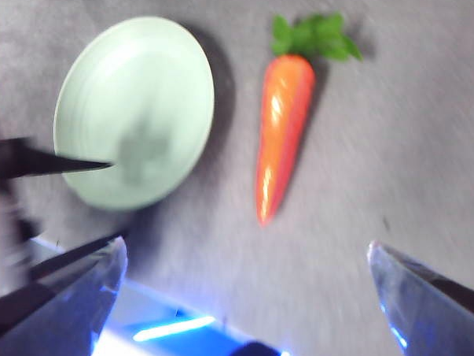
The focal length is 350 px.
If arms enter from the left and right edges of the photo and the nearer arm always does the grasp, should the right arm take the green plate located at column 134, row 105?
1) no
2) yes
1)
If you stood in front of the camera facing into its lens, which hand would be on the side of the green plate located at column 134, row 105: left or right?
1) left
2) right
2)
